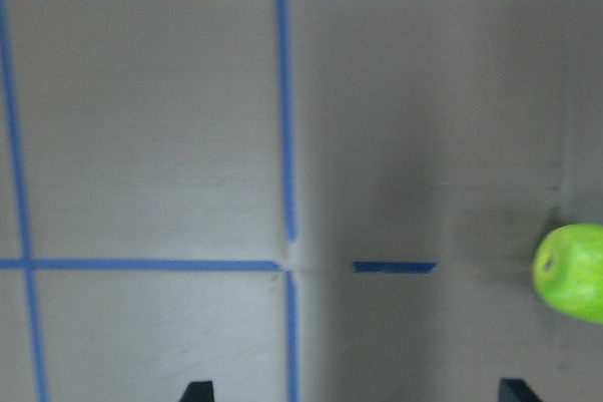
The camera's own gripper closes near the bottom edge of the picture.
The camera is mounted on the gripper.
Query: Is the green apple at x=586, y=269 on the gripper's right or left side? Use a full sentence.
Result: To grasp the green apple at x=586, y=269, the jaws have to slide right.
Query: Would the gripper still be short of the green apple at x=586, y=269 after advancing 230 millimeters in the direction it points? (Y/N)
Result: N
